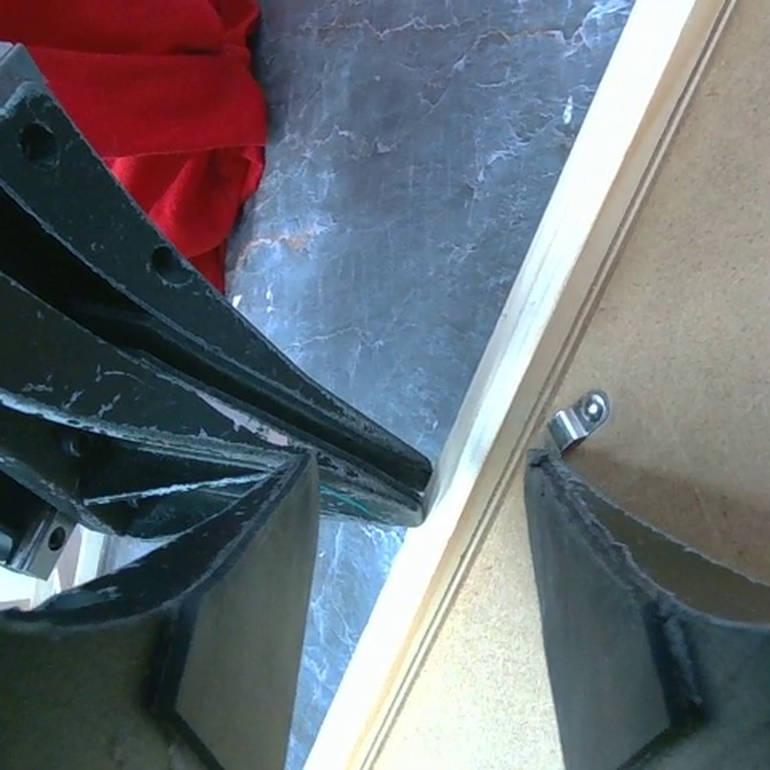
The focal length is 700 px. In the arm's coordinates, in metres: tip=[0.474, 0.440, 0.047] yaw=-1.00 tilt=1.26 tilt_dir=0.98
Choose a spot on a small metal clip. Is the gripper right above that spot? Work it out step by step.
Small metal clip: at (579, 421)
Spot straight below the gripper: (477, 468)
Offset right in the image ≈ 0.024 m
Offset up in the image ≈ 0.010 m
Image right, in the arm's axes = (cos(yaw), sin(yaw)) = (cos(-1.00), sin(-1.00)) = (0.540, -0.841)
Image up, in the arm's axes = (-sin(yaw), cos(yaw)) = (0.841, 0.540)
Move = offset right × image right + offset up × image up = 0.024 × (0.540, -0.841) + 0.010 × (0.841, 0.540) = (0.021, -0.015) m
New position = tip + move = (0.474, 0.440) + (0.021, -0.015) = (0.495, 0.425) m
Length of the move = √(0.021² + (-0.015)²) = 0.026 m
Lined up (within 0.02 m)? 0.026 ≥ 0.02, so no
